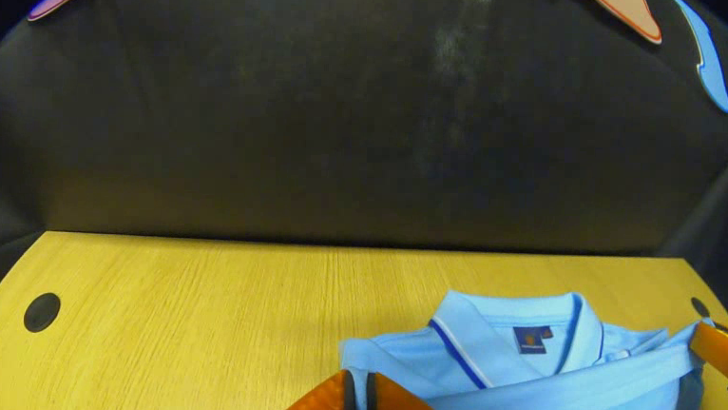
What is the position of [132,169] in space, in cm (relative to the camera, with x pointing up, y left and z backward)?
(4.2, 18.8, -19.6)

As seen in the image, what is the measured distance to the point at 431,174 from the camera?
224 millimetres

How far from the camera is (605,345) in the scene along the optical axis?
0.171 meters

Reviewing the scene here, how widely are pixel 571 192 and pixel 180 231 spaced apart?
361 millimetres

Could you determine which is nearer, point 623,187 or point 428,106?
point 428,106

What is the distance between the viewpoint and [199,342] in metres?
0.155

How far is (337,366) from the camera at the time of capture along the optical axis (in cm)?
15.4

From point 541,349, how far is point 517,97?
0.700ft

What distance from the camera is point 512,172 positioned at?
0.225 meters

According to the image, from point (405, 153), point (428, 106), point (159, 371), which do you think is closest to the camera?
point (159, 371)

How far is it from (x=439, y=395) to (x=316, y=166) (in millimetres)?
190

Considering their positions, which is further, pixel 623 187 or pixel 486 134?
pixel 623 187

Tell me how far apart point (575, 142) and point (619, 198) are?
111 mm

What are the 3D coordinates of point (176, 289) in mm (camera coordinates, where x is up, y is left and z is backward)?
(-68, 146, -193)

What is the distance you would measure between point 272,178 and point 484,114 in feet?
0.528

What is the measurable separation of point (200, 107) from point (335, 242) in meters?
0.165

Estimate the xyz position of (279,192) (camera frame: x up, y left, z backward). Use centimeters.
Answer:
(1.2, 6.3, -22.5)

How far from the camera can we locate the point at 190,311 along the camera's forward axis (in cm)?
17.7

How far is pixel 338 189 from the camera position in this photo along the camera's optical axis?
0.227 metres

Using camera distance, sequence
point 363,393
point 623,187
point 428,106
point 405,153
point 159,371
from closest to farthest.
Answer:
1. point 363,393
2. point 159,371
3. point 428,106
4. point 405,153
5. point 623,187

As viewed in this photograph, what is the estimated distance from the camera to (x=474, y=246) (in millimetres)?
272

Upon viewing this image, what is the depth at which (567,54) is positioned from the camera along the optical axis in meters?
0.165

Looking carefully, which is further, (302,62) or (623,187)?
(623,187)
